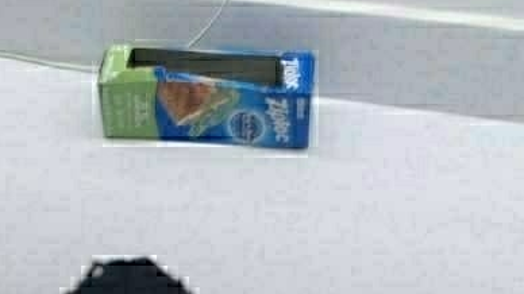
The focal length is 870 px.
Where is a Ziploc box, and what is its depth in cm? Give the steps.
Position in the image: (212, 96)
Opposite edges: (100, 91), (310, 101)
Size in the image = √((310 − 100)² + (101 − 91)²) = 210 px
Physical size ≈ 16.6 cm
Depth = focal length × physical size ÷ size in the image = 870 × 16.6 ÷ 210 = 68.8 cm
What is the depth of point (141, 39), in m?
0.74
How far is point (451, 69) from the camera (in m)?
0.67
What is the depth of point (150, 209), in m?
0.68
